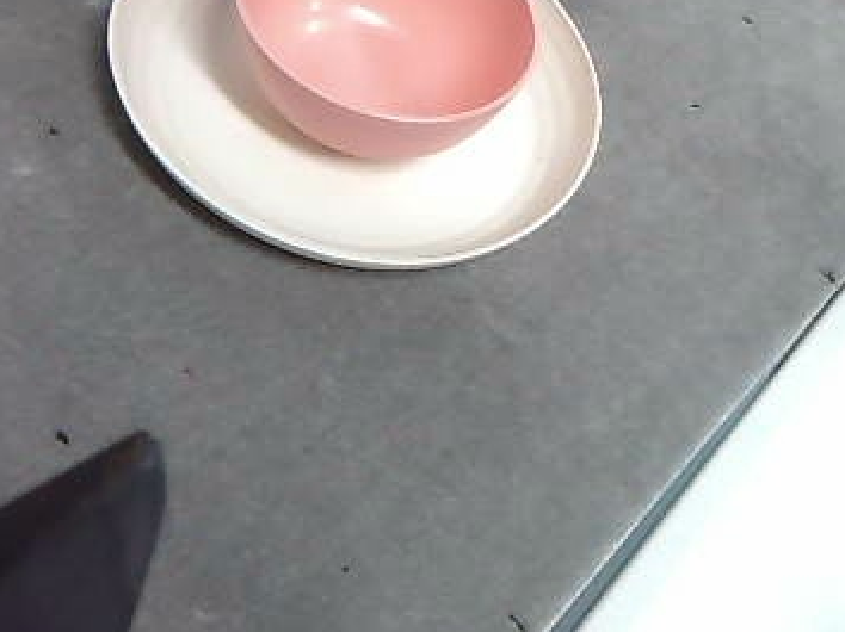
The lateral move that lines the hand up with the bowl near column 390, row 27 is 0.081 m to the left.
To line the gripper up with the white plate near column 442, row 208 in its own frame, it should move 0.053 m to the left and 0.089 m down.
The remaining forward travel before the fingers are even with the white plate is 0.309 m.
